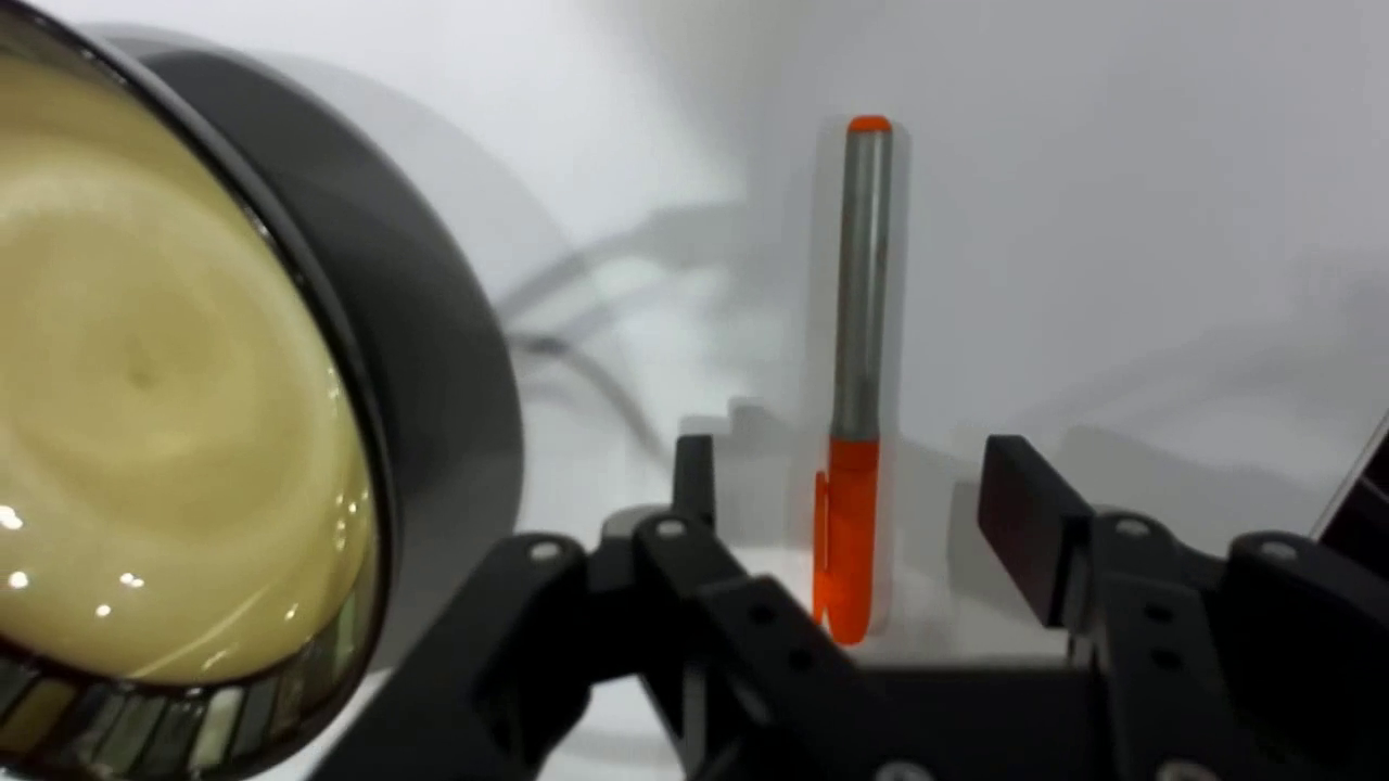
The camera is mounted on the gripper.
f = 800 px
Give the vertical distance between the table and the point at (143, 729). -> 4.9 cm.
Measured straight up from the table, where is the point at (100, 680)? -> 3.8 cm.
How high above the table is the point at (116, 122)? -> 1.7 cm.
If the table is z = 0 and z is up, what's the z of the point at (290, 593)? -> 2.3 cm.
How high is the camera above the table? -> 19.2 cm.
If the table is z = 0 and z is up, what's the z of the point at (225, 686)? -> 3.9 cm.
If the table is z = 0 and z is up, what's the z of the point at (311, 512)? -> 1.5 cm.
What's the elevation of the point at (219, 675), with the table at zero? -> 3.6 cm.
